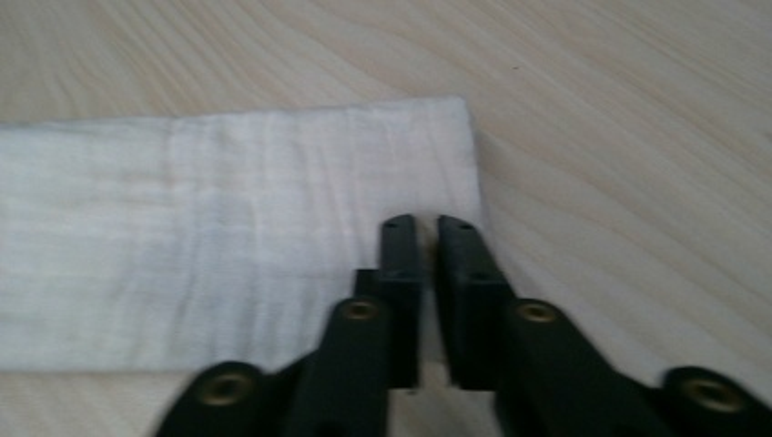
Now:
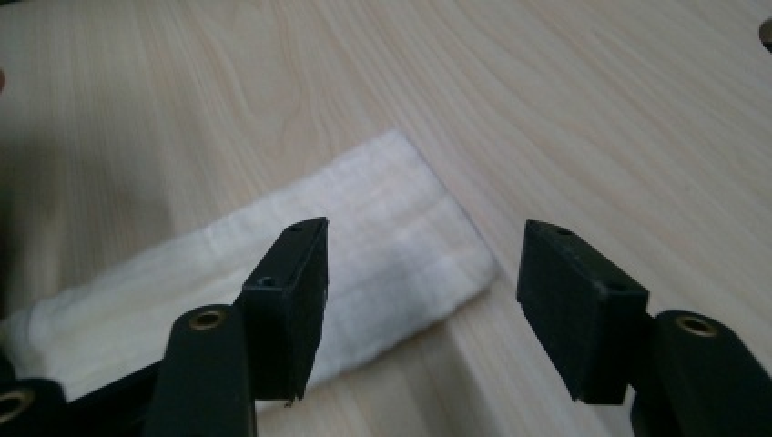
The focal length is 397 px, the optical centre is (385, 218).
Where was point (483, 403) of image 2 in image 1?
hidden
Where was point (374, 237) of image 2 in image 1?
[148, 223]
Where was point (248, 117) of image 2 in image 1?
out of view
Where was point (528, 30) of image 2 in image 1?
out of view
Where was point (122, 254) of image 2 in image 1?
out of view
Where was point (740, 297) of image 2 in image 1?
[586, 182]
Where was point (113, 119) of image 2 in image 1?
out of view
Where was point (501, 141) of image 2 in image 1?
[299, 62]
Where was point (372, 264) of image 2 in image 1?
[149, 259]
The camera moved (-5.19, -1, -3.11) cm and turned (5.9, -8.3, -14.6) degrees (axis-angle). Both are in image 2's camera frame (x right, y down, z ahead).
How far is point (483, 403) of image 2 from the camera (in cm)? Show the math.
Match in image 1: hidden, so can't triangulate
Estimated depth ≈ 13.6 cm
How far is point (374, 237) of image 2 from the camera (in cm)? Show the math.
Match in image 1: (148, 223)
Lens distortion: small
Without the rotation = (148, 223) rotated by (-5.9, 8.3, 14.6) degrees = (221, 213)
Disparity in x = 221 - 374 = -153 px
Pixels from centre = 221 - 385 = -164 px
Depth = (focal length · move right - pixels from centre · move ahead) / disparity = (397 · (-5.19) - (-164) · (-3.11)) / (-153) = (-2060.43 - 510.04) / (-153) = -2570.47 / (-153) = 16.8 cm
